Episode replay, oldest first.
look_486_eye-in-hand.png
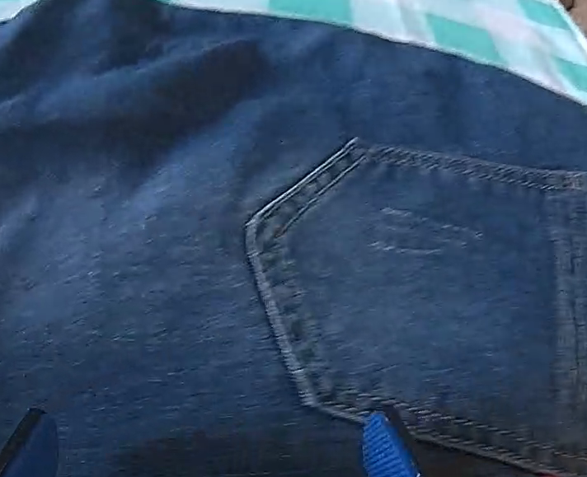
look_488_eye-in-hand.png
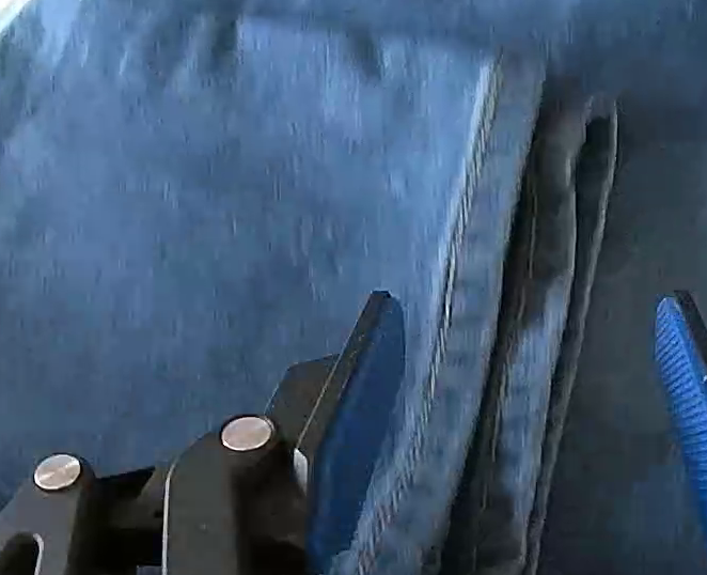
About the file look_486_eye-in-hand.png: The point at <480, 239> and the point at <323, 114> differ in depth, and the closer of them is the point at <480, 239>.
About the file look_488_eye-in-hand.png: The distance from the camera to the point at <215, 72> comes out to 216 mm.
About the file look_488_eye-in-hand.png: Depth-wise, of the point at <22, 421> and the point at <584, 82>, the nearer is the point at <584, 82>.
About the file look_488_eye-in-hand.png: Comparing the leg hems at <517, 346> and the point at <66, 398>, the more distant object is the point at <66, 398>.
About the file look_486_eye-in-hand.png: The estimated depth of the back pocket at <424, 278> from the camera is 165 mm.
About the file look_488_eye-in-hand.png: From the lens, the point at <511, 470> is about 139 mm away.
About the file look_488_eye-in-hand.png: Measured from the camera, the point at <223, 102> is 211 mm away.
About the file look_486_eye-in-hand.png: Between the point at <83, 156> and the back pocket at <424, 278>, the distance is 131 mm.
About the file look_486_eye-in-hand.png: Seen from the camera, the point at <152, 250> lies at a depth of 159 mm.
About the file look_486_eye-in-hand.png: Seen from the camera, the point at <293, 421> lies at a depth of 130 mm.
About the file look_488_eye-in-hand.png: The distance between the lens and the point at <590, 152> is 155 mm.
